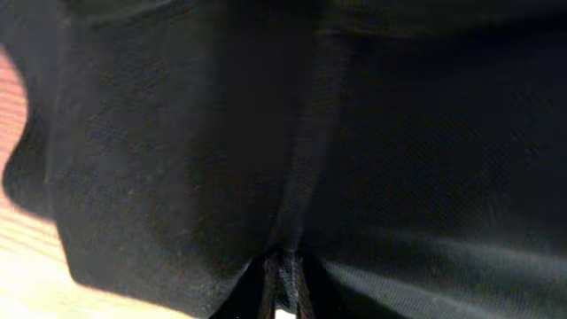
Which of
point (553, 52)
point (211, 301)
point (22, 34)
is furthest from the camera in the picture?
point (211, 301)

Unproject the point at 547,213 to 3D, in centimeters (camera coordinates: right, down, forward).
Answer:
(7.9, 1.6, 8.6)

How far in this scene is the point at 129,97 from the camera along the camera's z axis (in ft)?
0.326

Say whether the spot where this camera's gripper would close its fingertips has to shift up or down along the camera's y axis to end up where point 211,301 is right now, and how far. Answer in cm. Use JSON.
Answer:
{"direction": "down", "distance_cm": 2.7}

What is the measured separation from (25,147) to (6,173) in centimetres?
1.5

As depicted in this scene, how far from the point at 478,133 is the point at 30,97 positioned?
149mm

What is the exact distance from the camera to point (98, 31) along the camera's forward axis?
9.2 cm

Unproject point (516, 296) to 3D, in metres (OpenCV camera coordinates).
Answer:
(0.077, 0.045, 0.095)

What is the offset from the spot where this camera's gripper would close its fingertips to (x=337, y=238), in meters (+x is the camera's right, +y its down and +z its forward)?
(0.020, -0.005, 0.008)

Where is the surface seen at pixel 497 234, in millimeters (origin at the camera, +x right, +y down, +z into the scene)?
(68, 24, 91)

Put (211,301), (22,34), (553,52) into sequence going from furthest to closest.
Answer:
(211,301)
(22,34)
(553,52)

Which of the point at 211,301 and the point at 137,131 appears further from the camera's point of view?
the point at 211,301

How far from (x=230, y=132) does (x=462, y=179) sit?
7.5cm

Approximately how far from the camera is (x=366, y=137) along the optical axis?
0.090m

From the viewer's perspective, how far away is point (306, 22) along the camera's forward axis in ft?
0.266

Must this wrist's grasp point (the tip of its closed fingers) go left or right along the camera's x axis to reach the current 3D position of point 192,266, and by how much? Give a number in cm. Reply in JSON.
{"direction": "left", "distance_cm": 3.7}

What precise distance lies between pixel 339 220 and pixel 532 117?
6.3 cm

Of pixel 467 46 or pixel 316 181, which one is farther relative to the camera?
pixel 316 181

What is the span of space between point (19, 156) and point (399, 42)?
0.465ft

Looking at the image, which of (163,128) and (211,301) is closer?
(163,128)

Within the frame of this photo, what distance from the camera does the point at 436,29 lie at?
0.246ft

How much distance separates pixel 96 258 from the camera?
0.126 meters

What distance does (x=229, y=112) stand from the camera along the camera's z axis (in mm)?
95

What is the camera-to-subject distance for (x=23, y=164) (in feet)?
0.367

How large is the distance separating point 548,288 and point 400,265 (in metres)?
0.045

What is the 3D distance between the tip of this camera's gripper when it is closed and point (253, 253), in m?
0.021

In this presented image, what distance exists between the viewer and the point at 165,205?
0.111 m
